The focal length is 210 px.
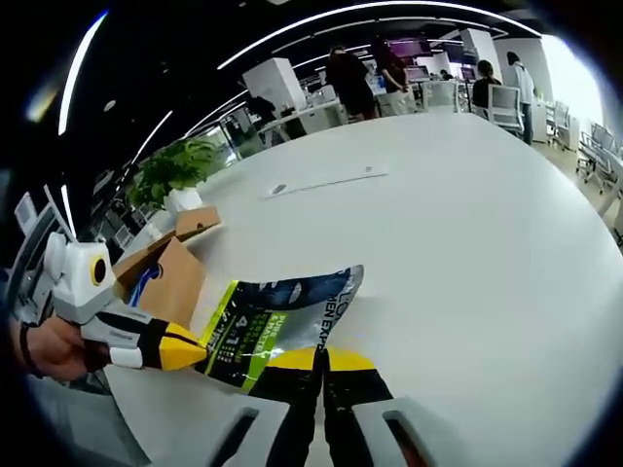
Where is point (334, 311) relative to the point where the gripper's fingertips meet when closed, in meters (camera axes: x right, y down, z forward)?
(-0.001, -0.012, 0.014)

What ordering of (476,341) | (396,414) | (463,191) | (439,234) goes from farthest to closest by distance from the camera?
(463,191) → (439,234) → (476,341) → (396,414)

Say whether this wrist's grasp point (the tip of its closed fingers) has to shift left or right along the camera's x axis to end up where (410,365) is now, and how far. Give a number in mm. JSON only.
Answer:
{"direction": "right", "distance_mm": 59}

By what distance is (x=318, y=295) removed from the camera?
15.8cm

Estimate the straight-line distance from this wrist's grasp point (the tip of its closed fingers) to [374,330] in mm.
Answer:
54

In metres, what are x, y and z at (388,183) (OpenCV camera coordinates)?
(0.118, -0.116, 0.325)

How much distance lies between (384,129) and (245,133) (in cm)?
550.2

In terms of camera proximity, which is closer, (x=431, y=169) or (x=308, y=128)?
(x=431, y=169)

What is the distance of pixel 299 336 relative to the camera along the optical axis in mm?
137

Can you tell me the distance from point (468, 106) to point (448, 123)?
2.222 meters

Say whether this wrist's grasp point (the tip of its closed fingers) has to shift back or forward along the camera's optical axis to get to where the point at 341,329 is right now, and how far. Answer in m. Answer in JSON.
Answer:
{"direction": "forward", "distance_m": 0.050}

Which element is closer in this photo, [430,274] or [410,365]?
[410,365]

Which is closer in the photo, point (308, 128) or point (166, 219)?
point (166, 219)

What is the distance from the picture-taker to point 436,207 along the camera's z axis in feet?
0.797

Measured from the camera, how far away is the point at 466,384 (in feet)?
0.325

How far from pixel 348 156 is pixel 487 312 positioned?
0.464 metres

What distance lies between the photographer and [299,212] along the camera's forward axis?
35.6 cm

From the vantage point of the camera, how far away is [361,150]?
0.487 m

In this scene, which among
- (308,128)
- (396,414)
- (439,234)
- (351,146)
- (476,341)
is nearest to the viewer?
(396,414)

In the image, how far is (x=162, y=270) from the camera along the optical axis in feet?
0.750

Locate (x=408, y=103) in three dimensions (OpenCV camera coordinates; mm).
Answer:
(1091, -1818, 1883)

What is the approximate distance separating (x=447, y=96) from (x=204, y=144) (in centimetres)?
233.9

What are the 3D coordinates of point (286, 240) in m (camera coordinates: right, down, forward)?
(-0.050, -0.015, 0.307)

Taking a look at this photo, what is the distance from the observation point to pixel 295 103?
421.9 cm

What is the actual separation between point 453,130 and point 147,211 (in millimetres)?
5893

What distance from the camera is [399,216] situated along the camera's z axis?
0.843ft

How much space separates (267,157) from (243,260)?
697 millimetres
